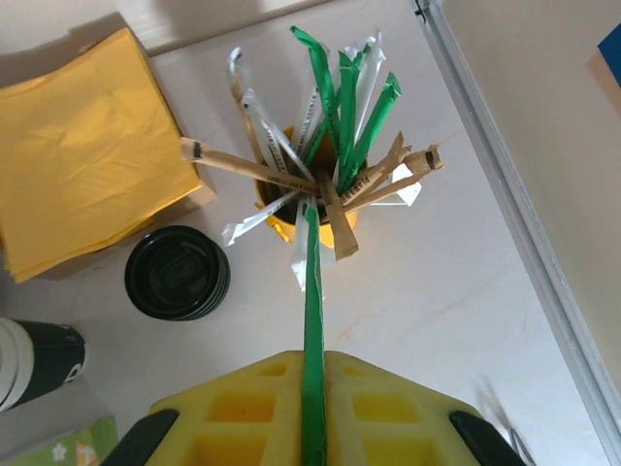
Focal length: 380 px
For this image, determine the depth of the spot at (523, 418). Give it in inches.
approximately 14.5 inches
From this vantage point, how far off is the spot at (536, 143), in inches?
approximately 16.2 inches
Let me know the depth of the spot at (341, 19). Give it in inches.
approximately 19.0 inches
